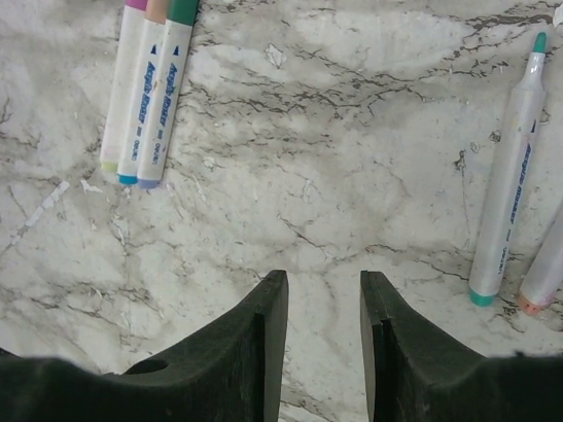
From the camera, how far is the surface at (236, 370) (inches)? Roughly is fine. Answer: About 3in
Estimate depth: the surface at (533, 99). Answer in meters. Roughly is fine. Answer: About 0.15m
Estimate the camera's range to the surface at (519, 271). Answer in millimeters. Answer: About 182mm
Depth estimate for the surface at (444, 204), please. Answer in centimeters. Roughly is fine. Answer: About 19cm
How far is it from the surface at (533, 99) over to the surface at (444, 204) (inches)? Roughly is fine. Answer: About 2in
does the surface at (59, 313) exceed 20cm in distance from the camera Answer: Yes
